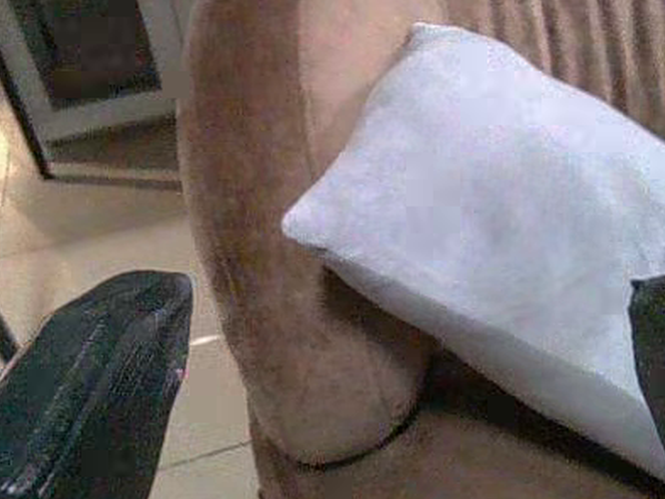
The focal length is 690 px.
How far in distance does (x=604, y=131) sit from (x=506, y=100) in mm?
58

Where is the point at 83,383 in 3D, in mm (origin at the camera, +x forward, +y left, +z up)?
(71, 25, -13)

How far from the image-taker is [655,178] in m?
0.367

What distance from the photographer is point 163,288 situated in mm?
91

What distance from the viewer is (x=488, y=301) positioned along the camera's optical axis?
0.361 m

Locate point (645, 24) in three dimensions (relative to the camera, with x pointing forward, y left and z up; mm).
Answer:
(624, -290, 208)

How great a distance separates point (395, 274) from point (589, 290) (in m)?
0.102

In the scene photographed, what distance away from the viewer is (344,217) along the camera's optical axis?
1.172 feet

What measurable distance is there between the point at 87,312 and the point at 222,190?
0.348 meters

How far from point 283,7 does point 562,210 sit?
239mm

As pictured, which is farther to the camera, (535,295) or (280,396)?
(280,396)

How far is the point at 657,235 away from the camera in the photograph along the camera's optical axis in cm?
35.6

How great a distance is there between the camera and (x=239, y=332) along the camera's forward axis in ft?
1.406

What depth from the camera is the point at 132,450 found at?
0.267ft

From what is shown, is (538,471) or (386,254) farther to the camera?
(538,471)

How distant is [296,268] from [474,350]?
0.115m

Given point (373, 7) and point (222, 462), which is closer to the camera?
point (373, 7)

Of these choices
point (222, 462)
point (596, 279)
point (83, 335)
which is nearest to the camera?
point (83, 335)

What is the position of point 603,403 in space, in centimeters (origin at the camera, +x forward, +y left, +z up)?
(37.9, -15.0, -8.5)

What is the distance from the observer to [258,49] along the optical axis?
45.3cm

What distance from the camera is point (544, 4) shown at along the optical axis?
1.957 ft

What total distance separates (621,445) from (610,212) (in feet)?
0.478

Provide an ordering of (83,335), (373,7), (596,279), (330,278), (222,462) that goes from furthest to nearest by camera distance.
(222,462), (373,7), (330,278), (596,279), (83,335)
